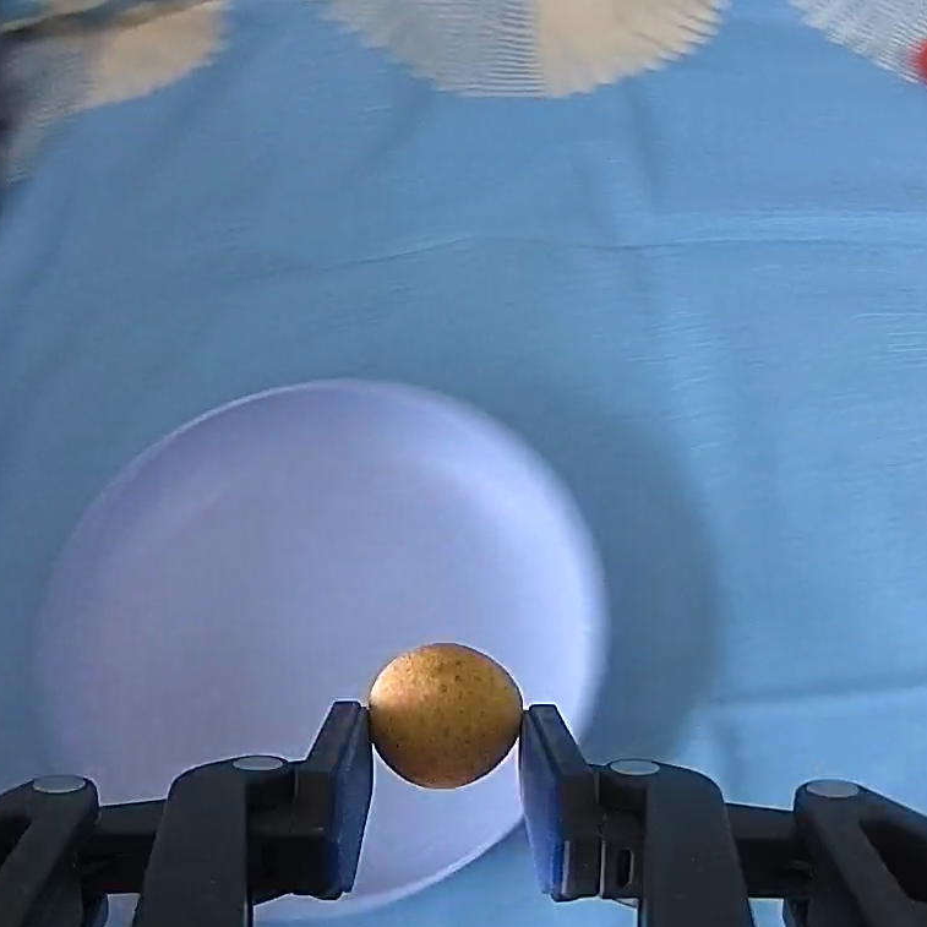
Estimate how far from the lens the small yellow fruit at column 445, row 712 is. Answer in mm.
Approximately 130 mm.

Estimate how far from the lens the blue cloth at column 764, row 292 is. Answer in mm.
Approximately 389 mm.

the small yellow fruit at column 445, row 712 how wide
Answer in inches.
0.9 in or so.

